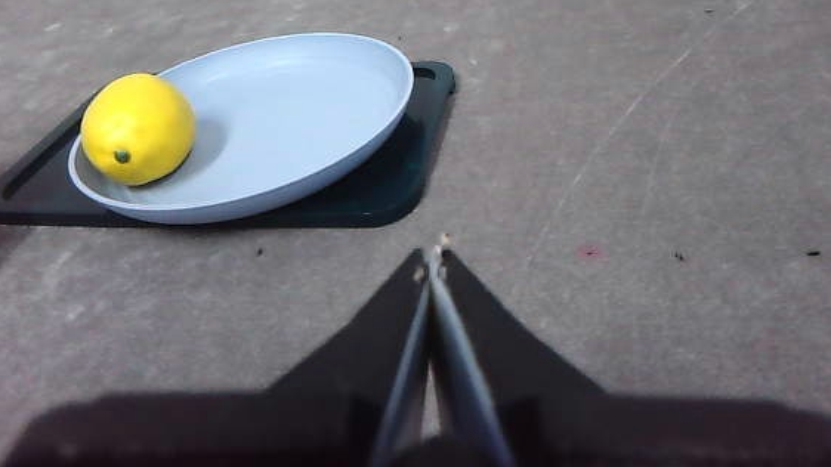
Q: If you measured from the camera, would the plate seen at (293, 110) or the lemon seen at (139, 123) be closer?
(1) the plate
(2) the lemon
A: 2
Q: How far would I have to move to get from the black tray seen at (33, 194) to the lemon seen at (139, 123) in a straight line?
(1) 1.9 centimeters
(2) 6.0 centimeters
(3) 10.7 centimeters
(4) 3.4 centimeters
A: 3
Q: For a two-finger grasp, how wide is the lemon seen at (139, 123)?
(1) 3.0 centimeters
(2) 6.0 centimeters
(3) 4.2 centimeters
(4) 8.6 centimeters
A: 2
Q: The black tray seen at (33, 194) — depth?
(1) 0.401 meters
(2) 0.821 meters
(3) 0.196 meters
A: 1
